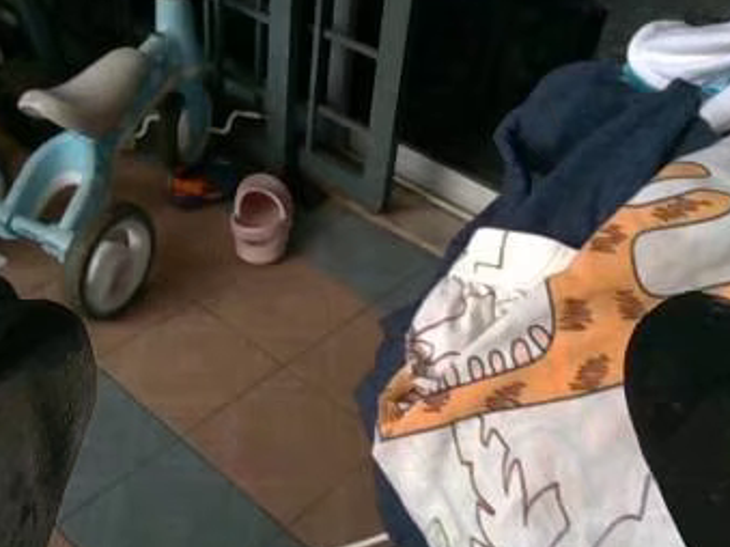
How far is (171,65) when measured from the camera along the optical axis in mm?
1339

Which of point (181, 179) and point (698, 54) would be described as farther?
point (181, 179)

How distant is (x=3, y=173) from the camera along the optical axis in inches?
50.95

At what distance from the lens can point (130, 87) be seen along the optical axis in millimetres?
1265

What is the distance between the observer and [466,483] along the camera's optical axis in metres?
0.355

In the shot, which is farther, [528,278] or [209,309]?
[209,309]

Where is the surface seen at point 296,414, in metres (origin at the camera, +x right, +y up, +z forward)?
(-0.090, -0.183, 1.141)

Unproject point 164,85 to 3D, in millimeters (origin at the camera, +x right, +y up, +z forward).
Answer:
(-307, 289, 1334)

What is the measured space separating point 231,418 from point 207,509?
13.6 cm

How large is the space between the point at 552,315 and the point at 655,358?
9.75 inches

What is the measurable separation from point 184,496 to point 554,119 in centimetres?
71.7

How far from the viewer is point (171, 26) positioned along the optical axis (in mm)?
1331

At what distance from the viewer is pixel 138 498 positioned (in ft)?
3.385

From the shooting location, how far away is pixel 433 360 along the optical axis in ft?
1.209

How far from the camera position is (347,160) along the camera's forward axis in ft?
4.782

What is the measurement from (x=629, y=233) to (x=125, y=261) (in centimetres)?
97.7

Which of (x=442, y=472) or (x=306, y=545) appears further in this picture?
(x=306, y=545)

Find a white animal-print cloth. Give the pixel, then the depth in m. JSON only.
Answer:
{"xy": [584, 365], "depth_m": 0.341}
